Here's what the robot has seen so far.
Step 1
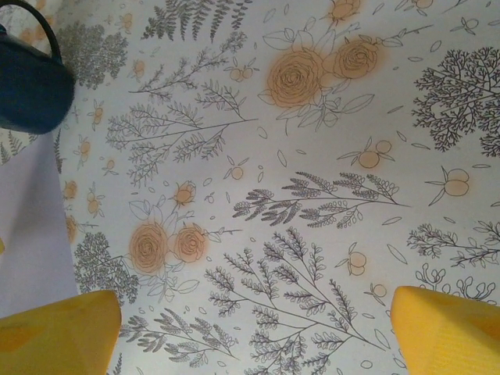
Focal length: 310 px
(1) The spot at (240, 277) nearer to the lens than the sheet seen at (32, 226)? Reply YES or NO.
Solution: YES
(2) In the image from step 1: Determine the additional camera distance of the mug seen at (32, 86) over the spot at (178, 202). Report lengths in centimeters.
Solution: ~3.8cm
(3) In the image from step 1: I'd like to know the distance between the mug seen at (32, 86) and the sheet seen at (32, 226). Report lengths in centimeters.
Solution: ~14.3cm
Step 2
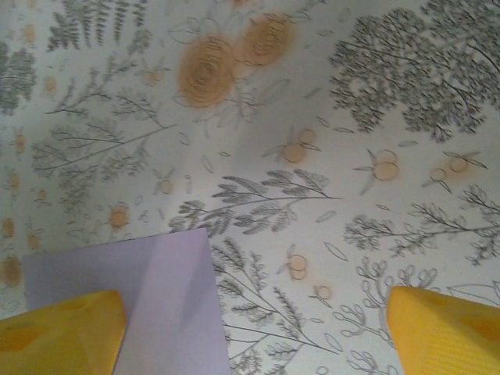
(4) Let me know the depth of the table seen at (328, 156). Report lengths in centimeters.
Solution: ~16.1cm
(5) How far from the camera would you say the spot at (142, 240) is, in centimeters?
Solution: ~21.1cm
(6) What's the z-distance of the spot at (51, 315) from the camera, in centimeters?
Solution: ~7.4cm
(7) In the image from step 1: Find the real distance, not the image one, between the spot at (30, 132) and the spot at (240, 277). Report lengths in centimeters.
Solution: ~27.5cm
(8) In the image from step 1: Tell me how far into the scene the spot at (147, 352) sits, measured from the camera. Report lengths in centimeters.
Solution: ~23.4cm
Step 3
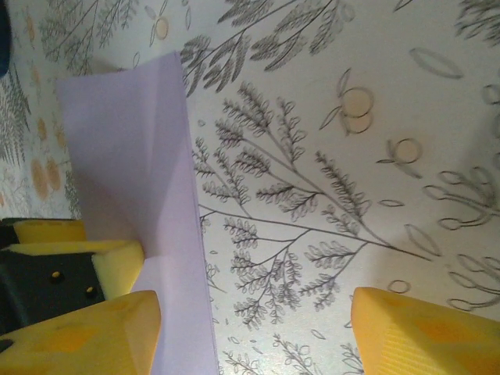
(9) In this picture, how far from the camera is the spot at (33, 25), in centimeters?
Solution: ~22.9cm
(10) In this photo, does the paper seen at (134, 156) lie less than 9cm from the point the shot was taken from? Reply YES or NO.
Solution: NO
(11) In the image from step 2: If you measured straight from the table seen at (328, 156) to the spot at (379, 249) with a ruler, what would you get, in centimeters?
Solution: ~5.3cm
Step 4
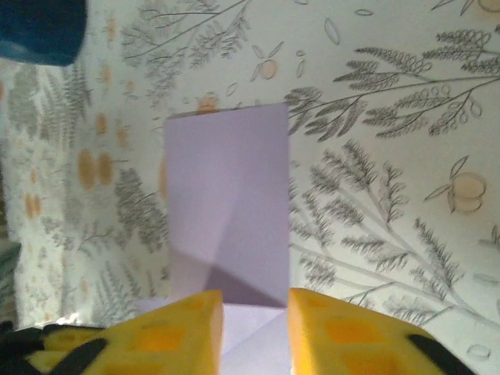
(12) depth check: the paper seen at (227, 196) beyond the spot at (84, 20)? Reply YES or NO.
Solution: NO
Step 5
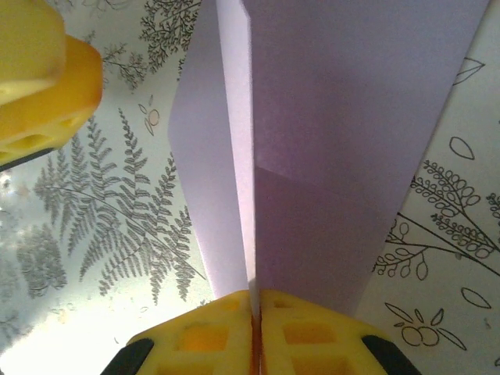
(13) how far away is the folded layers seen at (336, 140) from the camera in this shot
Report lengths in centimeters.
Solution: ~9.3cm
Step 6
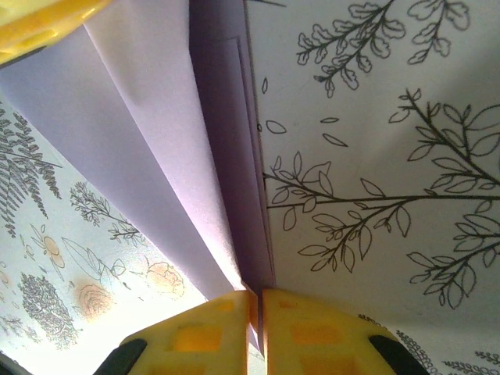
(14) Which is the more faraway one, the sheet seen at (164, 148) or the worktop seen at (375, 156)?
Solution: The sheet
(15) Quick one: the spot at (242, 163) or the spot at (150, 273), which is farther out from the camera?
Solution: The spot at (150, 273)
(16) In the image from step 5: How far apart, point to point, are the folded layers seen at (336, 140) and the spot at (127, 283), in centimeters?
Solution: ~12.3cm
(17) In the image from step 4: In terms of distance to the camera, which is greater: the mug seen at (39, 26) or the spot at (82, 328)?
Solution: The mug seen at (39, 26)
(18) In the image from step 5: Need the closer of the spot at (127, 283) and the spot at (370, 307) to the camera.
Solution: The spot at (370, 307)
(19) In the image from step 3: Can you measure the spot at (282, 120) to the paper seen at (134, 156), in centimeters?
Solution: ~10.2cm
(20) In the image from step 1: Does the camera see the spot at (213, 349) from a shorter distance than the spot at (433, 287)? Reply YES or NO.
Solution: NO
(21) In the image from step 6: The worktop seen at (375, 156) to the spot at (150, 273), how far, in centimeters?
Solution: ~9.2cm
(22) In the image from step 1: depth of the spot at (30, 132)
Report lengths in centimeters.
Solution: ~31.6cm
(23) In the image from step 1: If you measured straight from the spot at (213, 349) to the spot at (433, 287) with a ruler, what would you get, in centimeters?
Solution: ~14.5cm
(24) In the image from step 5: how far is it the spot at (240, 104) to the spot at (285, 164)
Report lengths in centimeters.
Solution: ~2.9cm
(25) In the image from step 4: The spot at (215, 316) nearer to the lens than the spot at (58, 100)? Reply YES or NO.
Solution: YES
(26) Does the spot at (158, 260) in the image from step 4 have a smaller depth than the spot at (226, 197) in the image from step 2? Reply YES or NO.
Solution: NO
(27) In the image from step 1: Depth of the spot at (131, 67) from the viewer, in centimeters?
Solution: ~28.5cm
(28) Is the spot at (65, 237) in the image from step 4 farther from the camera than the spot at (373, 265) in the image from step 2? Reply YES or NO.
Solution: YES
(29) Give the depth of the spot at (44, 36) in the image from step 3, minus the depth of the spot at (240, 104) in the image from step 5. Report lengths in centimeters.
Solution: 11.1cm
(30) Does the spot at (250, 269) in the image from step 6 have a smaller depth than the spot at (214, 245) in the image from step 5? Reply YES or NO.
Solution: YES
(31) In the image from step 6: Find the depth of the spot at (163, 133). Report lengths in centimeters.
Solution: ~8.7cm
